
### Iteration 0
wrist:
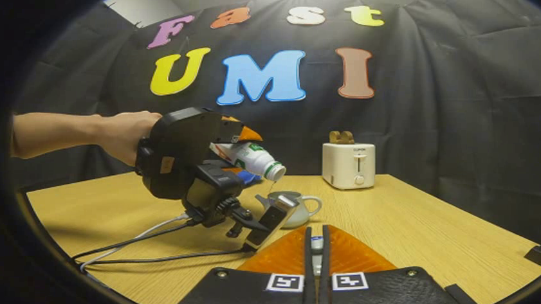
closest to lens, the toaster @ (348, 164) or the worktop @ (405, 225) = The worktop.
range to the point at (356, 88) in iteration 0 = 70.5 centimeters.

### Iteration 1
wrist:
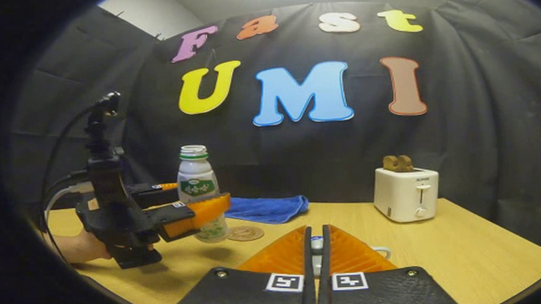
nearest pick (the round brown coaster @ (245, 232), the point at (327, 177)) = The round brown coaster @ (245, 232).

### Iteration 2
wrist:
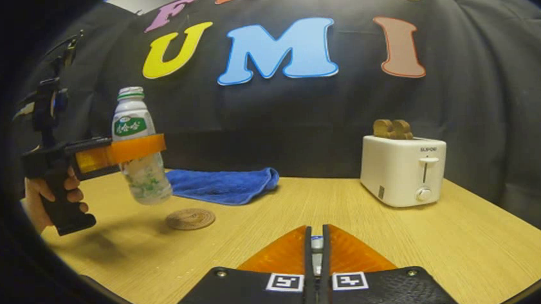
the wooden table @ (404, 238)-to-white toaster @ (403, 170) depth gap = 8.9 centimeters.
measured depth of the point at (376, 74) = 46.7 centimeters.
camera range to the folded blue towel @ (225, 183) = 52.1 centimeters.

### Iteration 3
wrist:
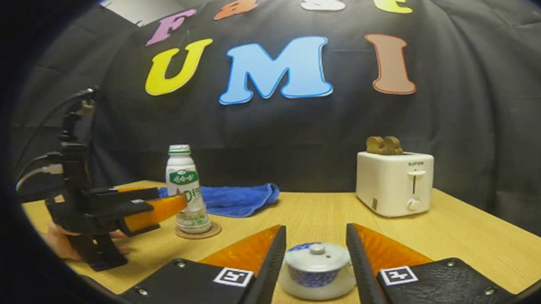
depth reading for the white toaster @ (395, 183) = 33.2 centimeters.
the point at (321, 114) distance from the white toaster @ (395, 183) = 32.6 centimeters.
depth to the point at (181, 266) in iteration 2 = 18.6 centimeters.
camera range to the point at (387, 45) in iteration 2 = 43.3 centimeters.
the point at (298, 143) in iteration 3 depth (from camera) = 59.2 centimeters.
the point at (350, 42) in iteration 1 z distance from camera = 63.4 centimeters.
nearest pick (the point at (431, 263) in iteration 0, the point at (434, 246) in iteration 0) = The point at (431, 263) in iteration 0.
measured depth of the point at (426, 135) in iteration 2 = 45.6 centimeters.
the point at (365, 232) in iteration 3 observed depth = 11.5 centimeters.
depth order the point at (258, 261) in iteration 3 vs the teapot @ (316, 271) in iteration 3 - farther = The teapot @ (316, 271) in iteration 3.
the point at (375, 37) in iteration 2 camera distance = 43.8 centimeters.
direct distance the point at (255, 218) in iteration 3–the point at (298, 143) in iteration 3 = 28.9 centimeters.
